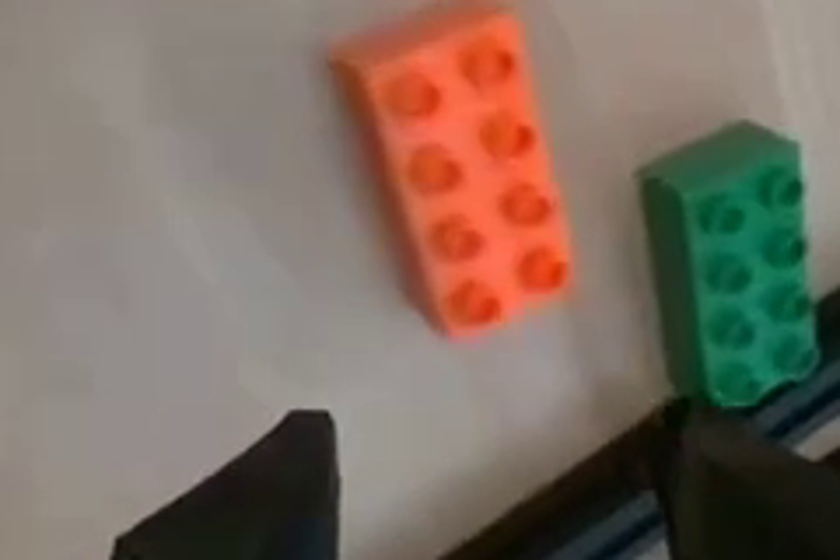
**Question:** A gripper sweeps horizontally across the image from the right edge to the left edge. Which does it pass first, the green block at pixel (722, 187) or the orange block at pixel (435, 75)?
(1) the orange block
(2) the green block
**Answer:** 2

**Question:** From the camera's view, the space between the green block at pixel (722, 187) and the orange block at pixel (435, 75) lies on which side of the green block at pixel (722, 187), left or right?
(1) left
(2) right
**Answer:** 1

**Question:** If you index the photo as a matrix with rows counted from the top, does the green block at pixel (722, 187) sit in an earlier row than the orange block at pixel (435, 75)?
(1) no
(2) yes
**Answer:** 1

